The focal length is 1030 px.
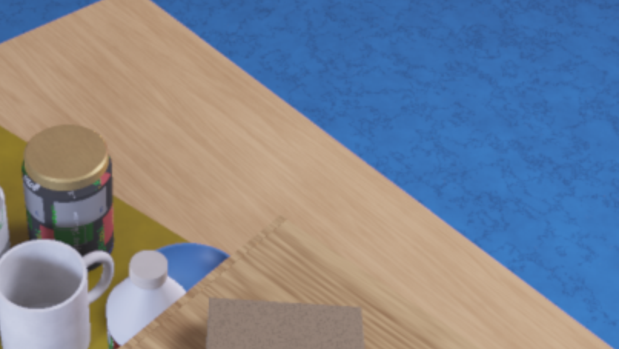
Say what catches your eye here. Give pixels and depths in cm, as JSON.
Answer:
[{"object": "box", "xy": [286, 343], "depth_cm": 70.9}, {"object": "mug", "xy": [45, 286], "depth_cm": 96.5}]

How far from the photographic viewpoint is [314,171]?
116.1cm

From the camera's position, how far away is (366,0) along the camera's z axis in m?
2.602

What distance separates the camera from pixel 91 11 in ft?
4.367

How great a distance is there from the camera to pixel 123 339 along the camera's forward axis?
32.71 inches
